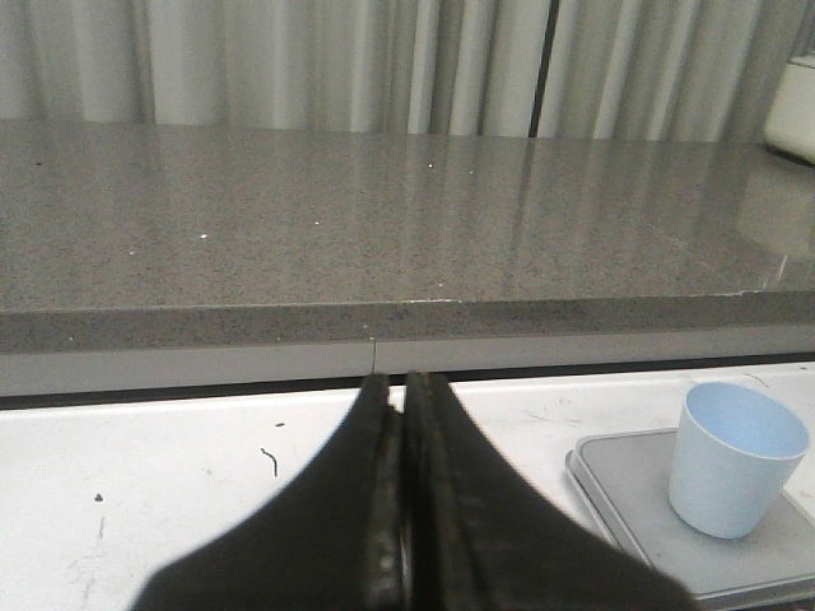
The actual length of the cup is close to 10.2 centimeters.
